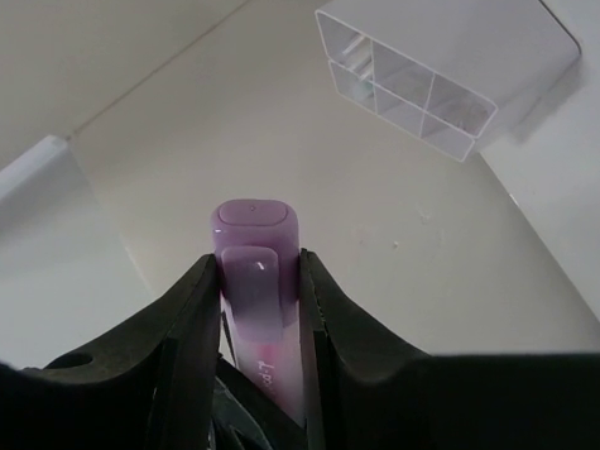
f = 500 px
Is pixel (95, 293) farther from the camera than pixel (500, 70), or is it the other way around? Pixel (95, 293).
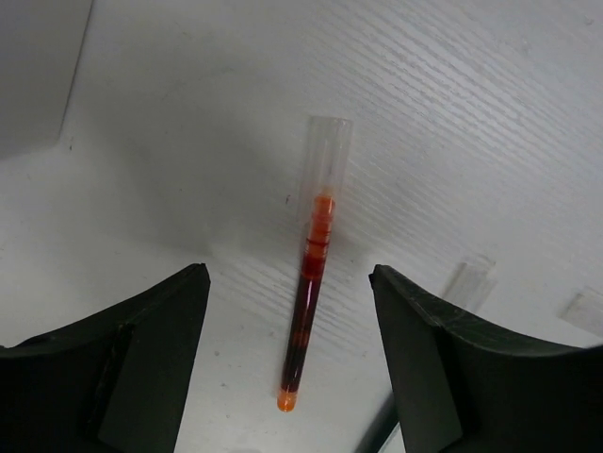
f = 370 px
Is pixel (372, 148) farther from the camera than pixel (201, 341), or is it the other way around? Pixel (201, 341).
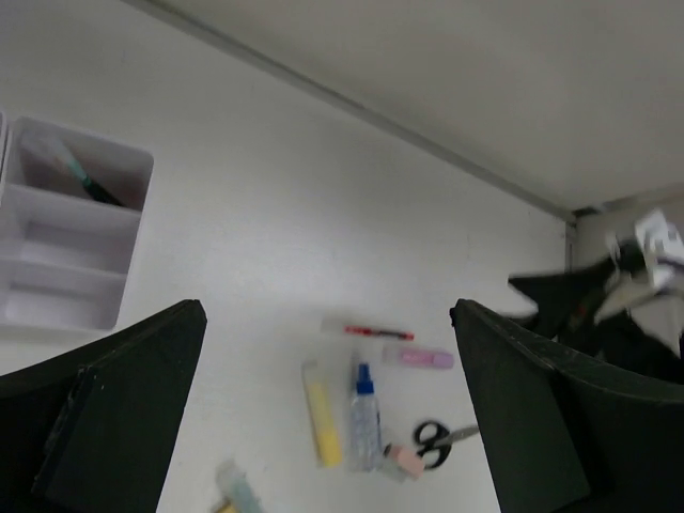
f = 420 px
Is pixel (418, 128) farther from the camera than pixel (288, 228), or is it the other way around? Pixel (418, 128).
